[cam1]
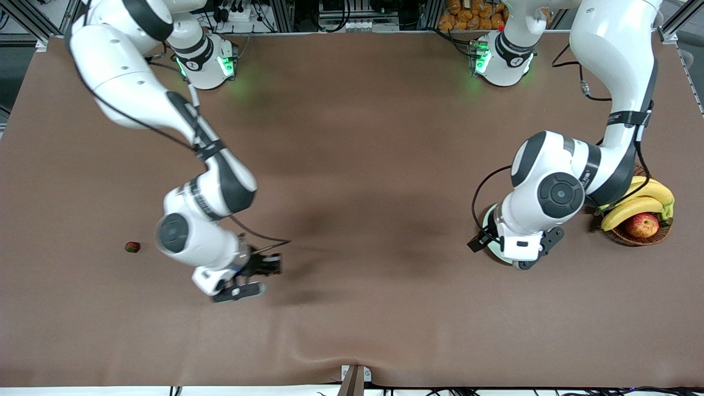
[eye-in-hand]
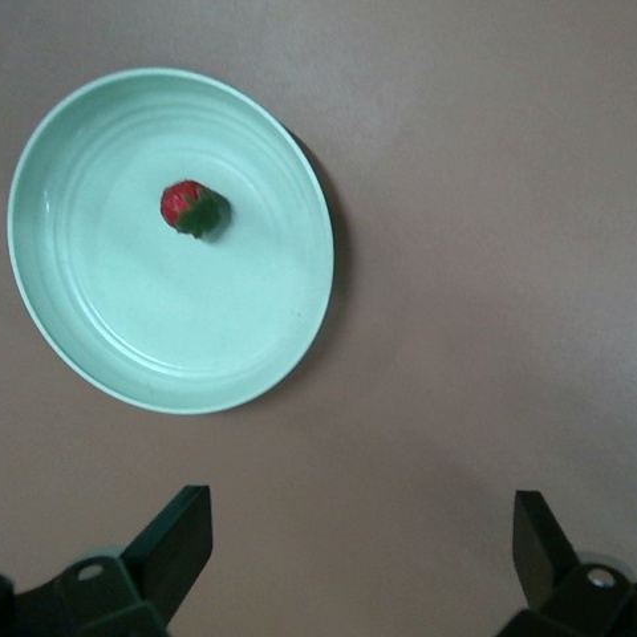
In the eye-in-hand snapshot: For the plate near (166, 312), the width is 19.5 cm.
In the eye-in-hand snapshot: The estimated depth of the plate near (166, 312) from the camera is 32.6 cm.
